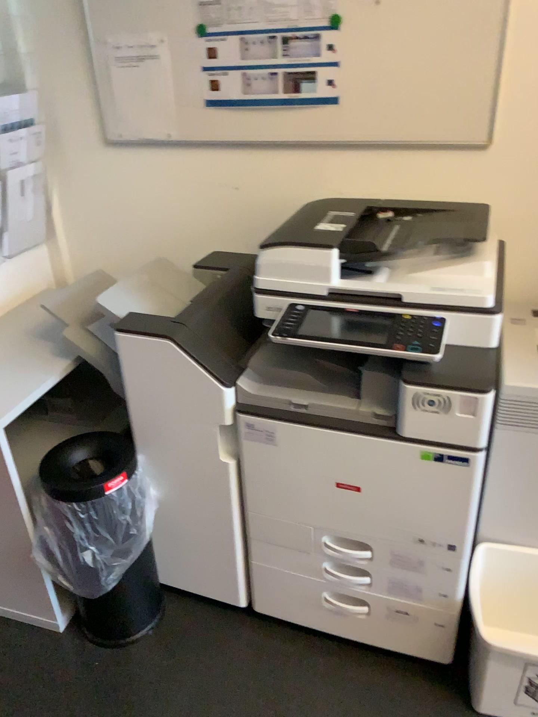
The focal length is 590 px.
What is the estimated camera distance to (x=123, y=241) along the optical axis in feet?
7.05

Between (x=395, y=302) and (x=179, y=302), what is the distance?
0.63 m

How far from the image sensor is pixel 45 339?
6.19 ft

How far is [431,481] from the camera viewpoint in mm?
1351

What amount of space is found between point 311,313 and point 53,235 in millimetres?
1163

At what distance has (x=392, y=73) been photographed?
1608mm

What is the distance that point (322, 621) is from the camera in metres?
1.70

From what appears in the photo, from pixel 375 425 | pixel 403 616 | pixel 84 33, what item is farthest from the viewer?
pixel 84 33

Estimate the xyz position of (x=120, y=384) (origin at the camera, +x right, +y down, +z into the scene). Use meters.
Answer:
(-0.42, 0.09, 1.68)

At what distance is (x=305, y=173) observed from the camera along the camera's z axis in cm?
183

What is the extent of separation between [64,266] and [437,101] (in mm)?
1418

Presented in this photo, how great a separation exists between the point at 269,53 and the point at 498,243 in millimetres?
832

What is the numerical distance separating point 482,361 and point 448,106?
2.53 feet

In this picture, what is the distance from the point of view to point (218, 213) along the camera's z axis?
198 cm

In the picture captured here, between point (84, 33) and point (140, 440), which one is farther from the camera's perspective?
point (84, 33)

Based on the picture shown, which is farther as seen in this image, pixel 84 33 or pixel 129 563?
pixel 84 33

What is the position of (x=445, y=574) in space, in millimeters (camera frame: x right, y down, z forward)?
(440, 553, 1468)

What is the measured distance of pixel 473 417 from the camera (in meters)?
1.24

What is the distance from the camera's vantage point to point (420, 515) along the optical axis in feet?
4.62

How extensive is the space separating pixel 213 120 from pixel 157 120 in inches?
7.7

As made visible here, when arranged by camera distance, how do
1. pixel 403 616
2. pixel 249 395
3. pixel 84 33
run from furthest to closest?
1. pixel 84 33
2. pixel 403 616
3. pixel 249 395

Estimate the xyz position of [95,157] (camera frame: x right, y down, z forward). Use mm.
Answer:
(-589, -662, 2025)

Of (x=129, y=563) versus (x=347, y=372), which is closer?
(x=347, y=372)
